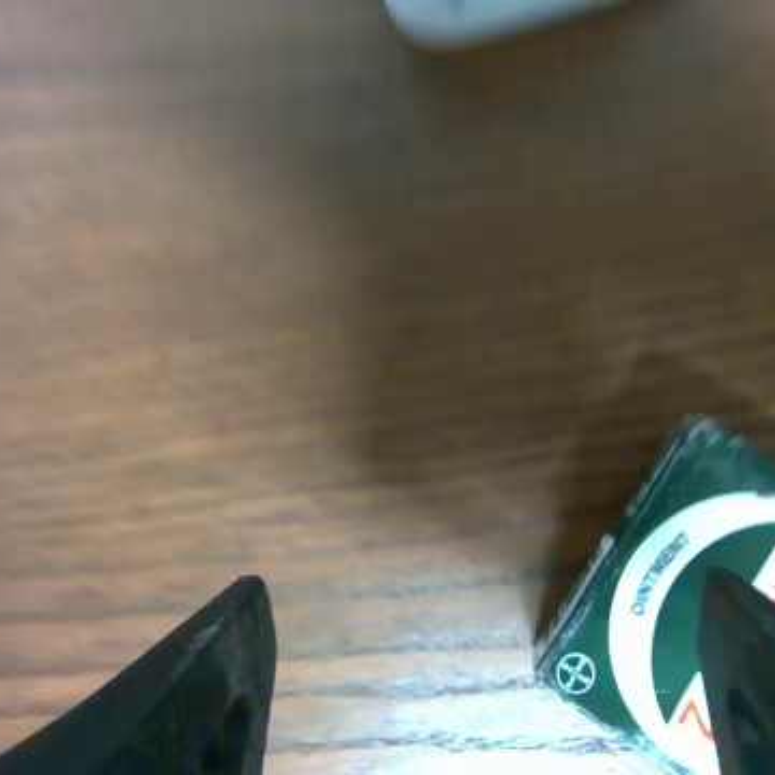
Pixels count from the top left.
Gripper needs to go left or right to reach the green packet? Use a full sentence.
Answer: Relative to my fingers, the green packet is on my right.
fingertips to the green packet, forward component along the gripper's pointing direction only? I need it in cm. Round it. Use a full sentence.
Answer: Along the tool axis, the green packet sits beyond the tool tip by 4 cm.
